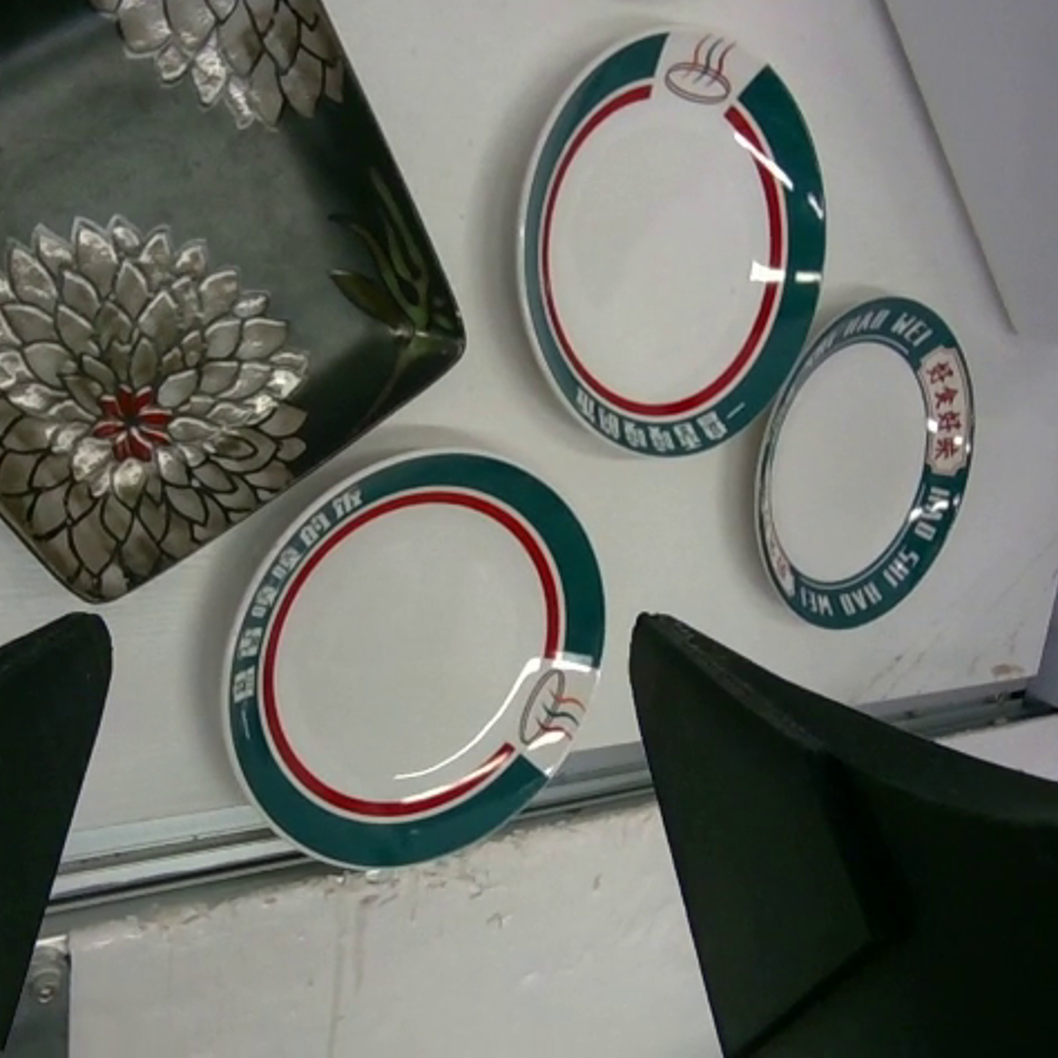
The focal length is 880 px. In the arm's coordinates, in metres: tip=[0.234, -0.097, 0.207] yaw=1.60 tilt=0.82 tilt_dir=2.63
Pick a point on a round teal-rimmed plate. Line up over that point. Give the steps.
Round teal-rimmed plate: at (414, 657)
Going straight down, the gripper lands at: (125, 484)
Error right in the picture ≈ 0.128 m
Error up in the picture ≈ -0.094 m
Picture right, in the arm's axes = (cos(yaw), sin(yaw)) = (cos(1.60), sin(1.60)) = (-0.029, 1.000)
Picture up, in the arm's axes = (-sin(yaw), cos(yaw)) = (-1.000, -0.029)
Move = error right * picture right + error up * picture up = 0.128 * (-0.029, 1.000) + (-0.094) * (-1.000, -0.029) = (0.090, 0.131) m
Goal = tip + move = (0.234, -0.097) + (0.090, 0.131) = (0.324, 0.034) m
Length of the move = sqrt(0.090^2 + 0.131^2) = 0.159 m
Lined up to begin with (within 0.02 m)? 0.159 >= 0.02, so no
